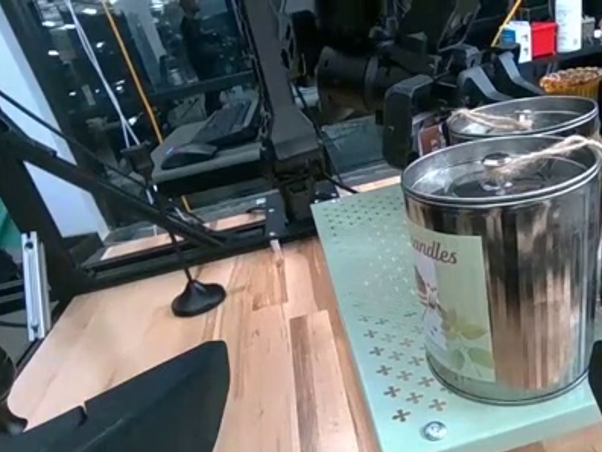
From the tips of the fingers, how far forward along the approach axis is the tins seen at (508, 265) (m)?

0.066 meters more.

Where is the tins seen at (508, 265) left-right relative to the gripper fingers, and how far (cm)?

3.6 centimeters right or so.

